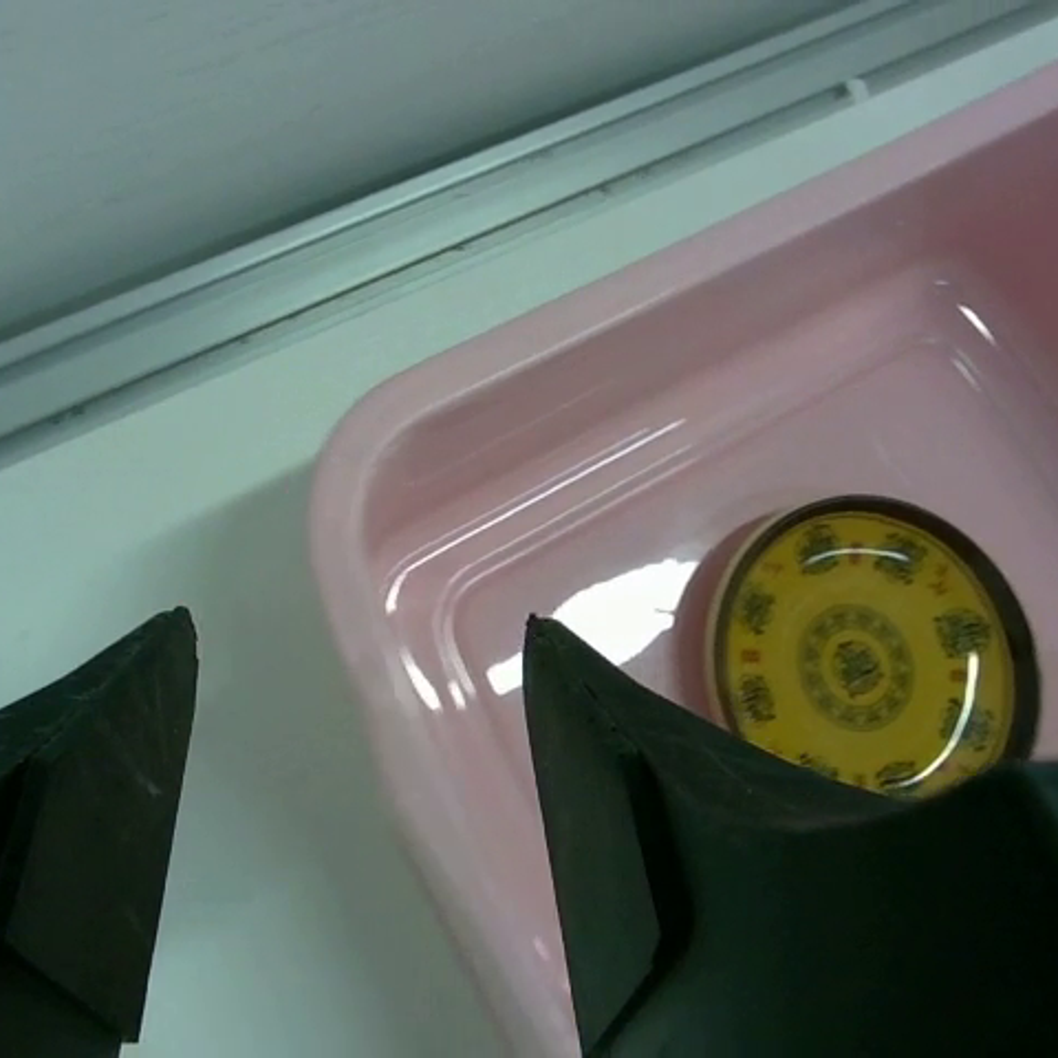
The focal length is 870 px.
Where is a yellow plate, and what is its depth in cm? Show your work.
Pixel: (871, 655)
Edges: (712, 616), (1036, 670)
Apparent span = √((1036 − 712)² + (670 − 616)²) = 328 px
Actual span ≈ 14.4 cm
Depth = focal length × actual span / apparent span = 870 × 14.4 / 328 = 38.2 cm
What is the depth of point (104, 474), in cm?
36.1
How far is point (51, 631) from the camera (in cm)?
34.6
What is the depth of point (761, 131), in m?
0.443
